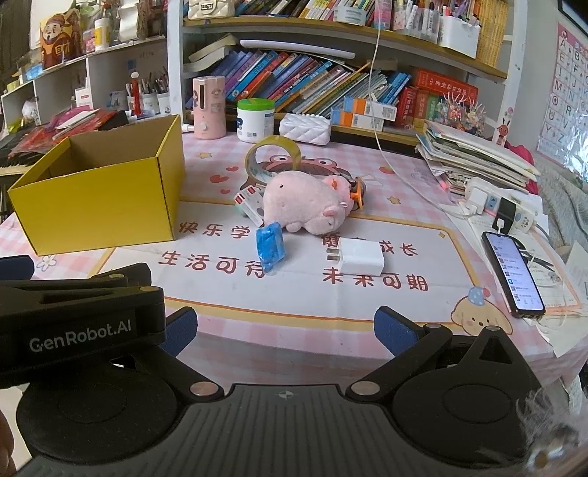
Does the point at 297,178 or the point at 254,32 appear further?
the point at 254,32

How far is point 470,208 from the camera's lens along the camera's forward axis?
44.6 cm

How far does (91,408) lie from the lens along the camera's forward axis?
40mm

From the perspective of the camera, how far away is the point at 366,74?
0.638m

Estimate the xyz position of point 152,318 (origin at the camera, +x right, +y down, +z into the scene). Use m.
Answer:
(-0.039, 0.022, 0.072)

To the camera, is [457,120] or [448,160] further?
[457,120]

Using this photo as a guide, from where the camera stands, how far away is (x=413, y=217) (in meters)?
0.431

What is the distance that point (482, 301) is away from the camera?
289 millimetres

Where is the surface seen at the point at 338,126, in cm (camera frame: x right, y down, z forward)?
(14.7, -31.7, 68.3)

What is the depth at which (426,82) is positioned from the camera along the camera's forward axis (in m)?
0.625

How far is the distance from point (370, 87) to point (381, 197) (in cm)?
40.9

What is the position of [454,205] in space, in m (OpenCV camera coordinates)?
(0.348, -0.078, 0.481)

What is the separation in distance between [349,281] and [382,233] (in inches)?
4.71

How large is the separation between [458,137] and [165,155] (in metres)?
0.549

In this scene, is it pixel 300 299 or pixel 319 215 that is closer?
pixel 300 299

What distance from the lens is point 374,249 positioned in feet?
1.035

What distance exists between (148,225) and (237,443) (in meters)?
0.329

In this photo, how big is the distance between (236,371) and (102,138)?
18.30 inches

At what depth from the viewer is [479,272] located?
331 mm

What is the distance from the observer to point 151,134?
1.411ft

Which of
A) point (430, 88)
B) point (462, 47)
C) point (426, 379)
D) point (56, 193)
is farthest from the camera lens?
point (430, 88)

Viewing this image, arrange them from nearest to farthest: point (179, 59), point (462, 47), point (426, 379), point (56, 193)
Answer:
point (426, 379) → point (56, 193) → point (462, 47) → point (179, 59)

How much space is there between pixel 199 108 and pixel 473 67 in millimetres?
783
